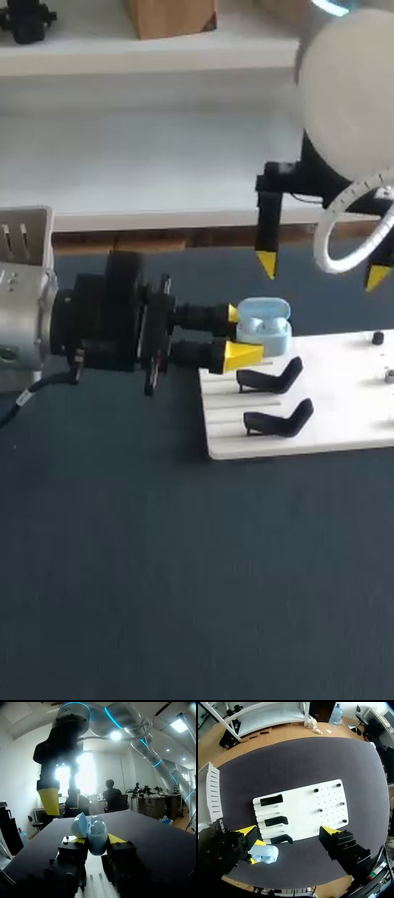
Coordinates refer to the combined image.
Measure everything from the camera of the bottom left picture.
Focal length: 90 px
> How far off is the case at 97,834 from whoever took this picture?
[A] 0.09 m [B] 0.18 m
A
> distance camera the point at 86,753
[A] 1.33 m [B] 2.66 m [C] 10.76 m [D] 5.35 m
B
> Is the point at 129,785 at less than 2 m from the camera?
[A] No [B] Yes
A
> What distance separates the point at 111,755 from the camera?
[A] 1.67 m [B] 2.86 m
B
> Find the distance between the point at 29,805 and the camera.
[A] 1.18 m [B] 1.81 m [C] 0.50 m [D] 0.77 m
B
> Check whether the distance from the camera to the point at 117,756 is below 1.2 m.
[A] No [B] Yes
A
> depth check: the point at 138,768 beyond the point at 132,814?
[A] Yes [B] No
A
